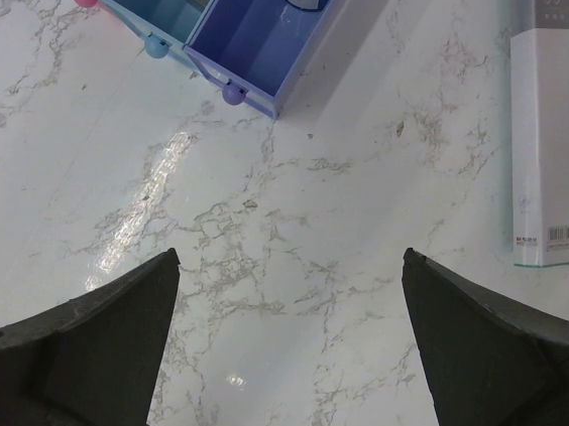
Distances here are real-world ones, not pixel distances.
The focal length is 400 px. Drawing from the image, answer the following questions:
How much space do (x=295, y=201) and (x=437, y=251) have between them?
0.448 feet

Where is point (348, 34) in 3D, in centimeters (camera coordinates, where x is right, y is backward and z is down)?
(5.8, -34.9, -16.0)

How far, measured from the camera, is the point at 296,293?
36.2 centimetres

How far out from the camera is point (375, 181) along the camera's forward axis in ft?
1.160

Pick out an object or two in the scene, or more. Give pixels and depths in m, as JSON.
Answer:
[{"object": "flat green-and-white packet", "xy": [544, 117], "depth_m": 0.303}]

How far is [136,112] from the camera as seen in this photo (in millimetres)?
362

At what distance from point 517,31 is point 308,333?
1.025ft

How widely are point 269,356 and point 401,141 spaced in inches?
9.05

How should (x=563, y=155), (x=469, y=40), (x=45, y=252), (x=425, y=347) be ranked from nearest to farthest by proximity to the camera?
1. (x=425, y=347)
2. (x=563, y=155)
3. (x=469, y=40)
4. (x=45, y=252)

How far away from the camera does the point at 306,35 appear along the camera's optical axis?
0.347 m

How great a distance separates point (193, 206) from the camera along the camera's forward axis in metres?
0.363

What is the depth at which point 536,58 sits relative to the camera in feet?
0.987

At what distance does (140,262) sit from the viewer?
1.208ft

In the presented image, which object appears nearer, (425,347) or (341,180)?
(425,347)

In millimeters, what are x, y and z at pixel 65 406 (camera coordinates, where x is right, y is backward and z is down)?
(-42, -77, 38)

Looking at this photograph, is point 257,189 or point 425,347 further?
point 257,189

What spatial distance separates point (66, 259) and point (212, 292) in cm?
14.1

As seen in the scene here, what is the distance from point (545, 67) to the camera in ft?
0.987
